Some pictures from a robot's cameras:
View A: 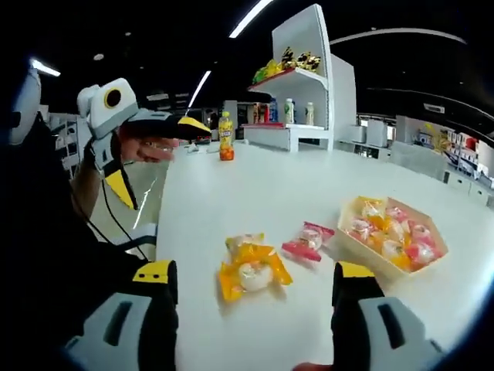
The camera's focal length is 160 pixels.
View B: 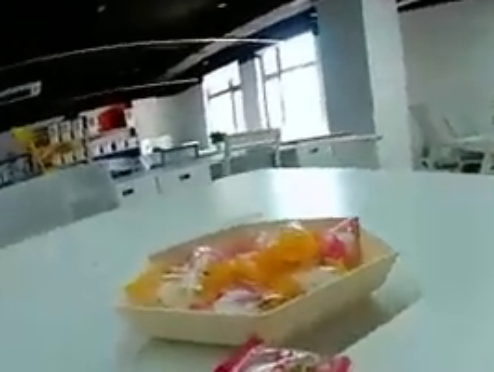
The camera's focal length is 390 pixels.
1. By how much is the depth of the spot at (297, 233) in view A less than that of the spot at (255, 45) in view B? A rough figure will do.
5.49 meters.
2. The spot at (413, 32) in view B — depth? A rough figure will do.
Approximately 4.64 meters.
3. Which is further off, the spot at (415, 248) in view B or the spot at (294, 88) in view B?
The spot at (294, 88) in view B.
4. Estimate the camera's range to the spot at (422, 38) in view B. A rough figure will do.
Approximately 4.54 meters.
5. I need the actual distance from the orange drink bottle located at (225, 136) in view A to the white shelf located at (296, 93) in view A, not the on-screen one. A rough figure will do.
Approximately 0.83 meters.
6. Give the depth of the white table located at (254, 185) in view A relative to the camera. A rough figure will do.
Approximately 0.41 meters.
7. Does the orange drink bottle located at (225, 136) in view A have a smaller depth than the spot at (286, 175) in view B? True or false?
True.
